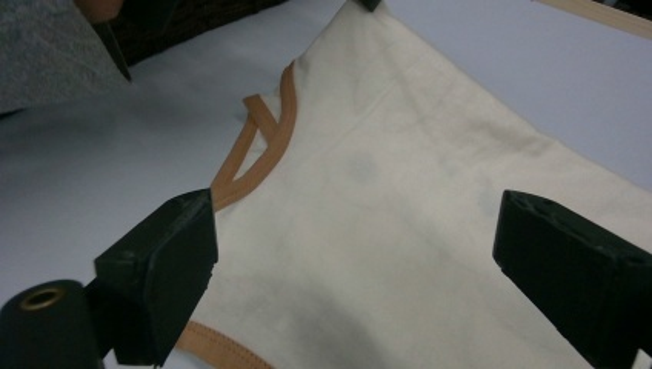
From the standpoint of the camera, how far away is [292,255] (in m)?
0.174

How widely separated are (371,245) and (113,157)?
0.560 feet

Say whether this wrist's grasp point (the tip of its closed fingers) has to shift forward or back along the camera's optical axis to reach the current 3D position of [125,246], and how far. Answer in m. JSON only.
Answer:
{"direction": "back", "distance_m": 0.049}

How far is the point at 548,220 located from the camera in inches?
3.00

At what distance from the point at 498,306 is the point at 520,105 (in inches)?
6.08

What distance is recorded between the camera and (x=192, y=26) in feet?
0.934

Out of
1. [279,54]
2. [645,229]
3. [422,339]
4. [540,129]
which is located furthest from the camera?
[279,54]

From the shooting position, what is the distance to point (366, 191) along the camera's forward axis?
19.7 centimetres

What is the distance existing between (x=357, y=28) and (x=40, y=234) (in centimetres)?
22.6

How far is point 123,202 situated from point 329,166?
12.2 cm

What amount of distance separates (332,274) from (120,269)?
0.121 metres

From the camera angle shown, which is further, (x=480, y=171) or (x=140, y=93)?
(x=140, y=93)

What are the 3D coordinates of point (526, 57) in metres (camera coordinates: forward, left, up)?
(0.276, -0.168, 0.105)

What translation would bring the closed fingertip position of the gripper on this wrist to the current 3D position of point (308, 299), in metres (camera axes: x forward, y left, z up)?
(0.049, 0.017, -0.049)

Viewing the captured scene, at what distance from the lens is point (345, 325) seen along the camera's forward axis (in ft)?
0.506

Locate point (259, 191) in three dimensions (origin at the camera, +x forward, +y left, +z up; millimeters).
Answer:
(197, 39, -4)

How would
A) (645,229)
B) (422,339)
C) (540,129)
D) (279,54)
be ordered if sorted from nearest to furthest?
(422,339) < (645,229) < (540,129) < (279,54)

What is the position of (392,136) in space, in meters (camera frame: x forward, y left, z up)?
(0.223, -0.045, 0.032)

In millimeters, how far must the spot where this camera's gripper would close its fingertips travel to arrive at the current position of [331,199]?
82

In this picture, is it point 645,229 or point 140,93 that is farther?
point 140,93

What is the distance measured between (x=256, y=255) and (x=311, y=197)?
4.6 cm

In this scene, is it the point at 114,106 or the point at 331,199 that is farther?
the point at 114,106

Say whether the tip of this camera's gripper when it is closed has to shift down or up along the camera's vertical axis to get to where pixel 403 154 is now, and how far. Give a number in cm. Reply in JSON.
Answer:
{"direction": "up", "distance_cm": 2.5}

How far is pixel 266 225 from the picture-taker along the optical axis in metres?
0.184

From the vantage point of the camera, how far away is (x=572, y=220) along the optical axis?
7.6 centimetres

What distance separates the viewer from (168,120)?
0.231 metres

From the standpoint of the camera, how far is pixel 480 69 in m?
0.266
